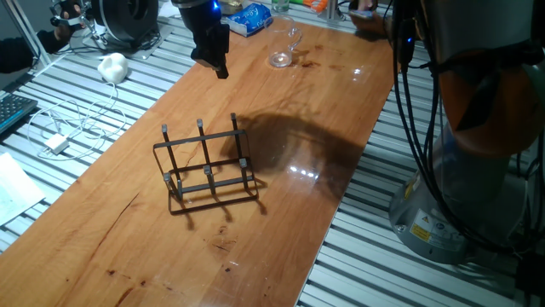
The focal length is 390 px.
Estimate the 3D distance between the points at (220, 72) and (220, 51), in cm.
4.3
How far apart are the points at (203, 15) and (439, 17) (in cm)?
41.3
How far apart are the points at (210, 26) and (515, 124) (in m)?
0.526
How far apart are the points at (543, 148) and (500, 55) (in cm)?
14.5
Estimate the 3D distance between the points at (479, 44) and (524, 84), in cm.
7.1
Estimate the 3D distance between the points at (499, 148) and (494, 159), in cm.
1.8
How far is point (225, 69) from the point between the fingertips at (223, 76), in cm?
1.7
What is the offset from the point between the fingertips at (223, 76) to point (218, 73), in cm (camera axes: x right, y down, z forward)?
-0.8, 0.0, -2.5
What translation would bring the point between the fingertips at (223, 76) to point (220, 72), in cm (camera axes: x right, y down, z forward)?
-0.4, -0.2, -2.7
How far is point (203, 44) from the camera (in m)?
0.752
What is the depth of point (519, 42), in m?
0.456
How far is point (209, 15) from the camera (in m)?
0.721
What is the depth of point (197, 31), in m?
0.738
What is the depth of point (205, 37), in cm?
75.2
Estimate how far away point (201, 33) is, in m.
0.742
